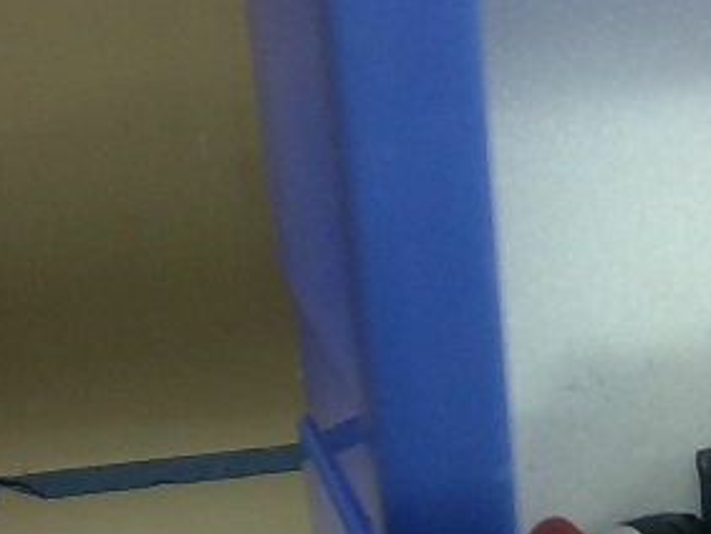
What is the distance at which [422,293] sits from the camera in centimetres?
9.4

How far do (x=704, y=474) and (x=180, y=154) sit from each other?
189 millimetres

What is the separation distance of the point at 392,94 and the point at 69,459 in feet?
1.019

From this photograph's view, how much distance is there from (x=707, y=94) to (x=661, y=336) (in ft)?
0.153

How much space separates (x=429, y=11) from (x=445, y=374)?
3.0cm

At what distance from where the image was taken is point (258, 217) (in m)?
0.361

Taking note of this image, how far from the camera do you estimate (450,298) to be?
0.309 feet

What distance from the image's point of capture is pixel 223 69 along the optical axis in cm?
34.8

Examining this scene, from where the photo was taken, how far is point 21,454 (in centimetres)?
37.3

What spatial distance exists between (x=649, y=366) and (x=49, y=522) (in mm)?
229

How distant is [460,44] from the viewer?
0.087 meters

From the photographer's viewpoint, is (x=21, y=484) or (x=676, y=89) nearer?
(x=676, y=89)

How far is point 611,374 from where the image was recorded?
0.224 meters

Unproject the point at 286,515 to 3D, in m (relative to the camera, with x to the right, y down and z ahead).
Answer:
(-0.023, 0.082, 0.389)

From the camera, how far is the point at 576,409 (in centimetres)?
22.5

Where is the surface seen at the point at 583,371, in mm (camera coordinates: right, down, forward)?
(44, 20, 223)

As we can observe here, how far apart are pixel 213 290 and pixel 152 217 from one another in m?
0.030

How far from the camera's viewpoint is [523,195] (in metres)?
0.213

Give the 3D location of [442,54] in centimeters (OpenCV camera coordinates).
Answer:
(0.7, -1.6, 8.8)

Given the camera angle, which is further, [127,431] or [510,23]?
[127,431]
